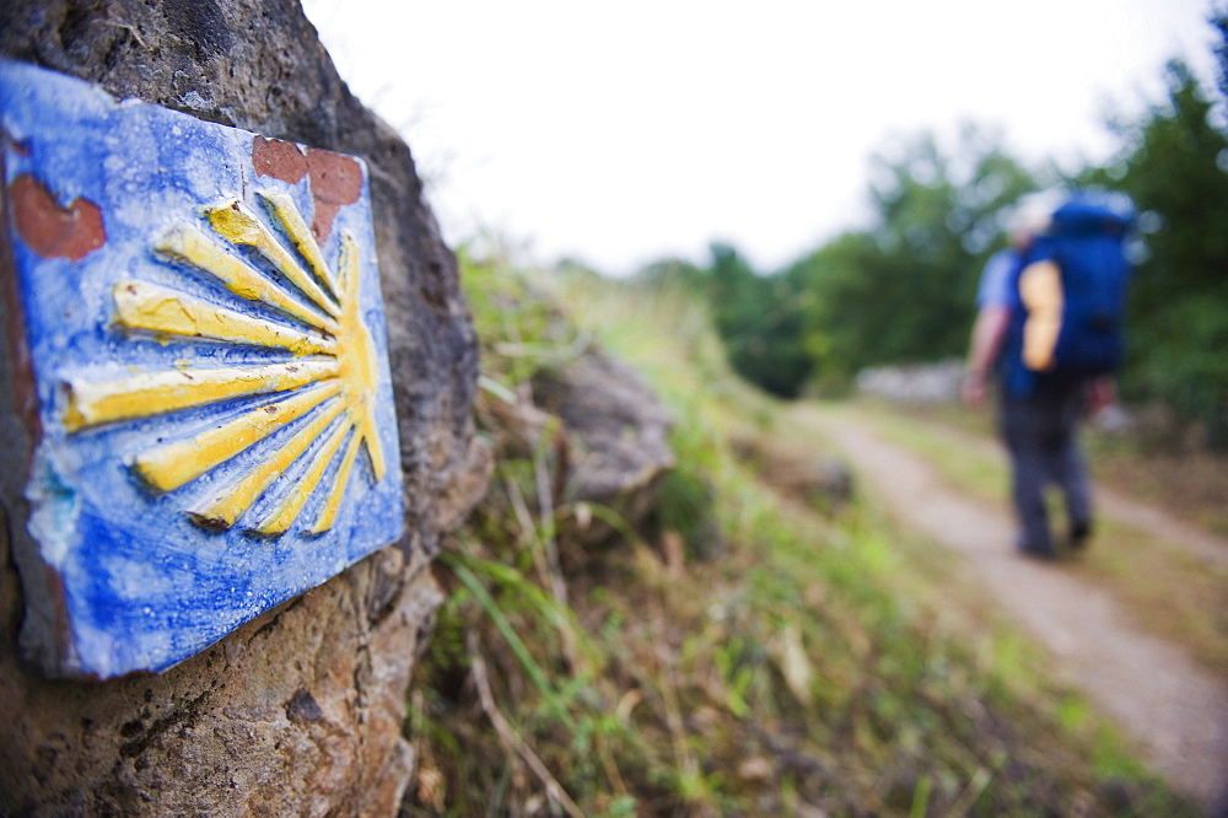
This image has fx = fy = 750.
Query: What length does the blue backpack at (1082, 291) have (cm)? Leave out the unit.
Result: 77.4
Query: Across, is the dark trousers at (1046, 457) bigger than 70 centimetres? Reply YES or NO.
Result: NO
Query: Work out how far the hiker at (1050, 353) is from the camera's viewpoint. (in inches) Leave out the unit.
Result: 134.9
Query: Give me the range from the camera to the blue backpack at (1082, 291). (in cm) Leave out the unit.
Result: 339.2
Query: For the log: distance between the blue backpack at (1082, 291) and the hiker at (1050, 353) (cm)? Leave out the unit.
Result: 30.2
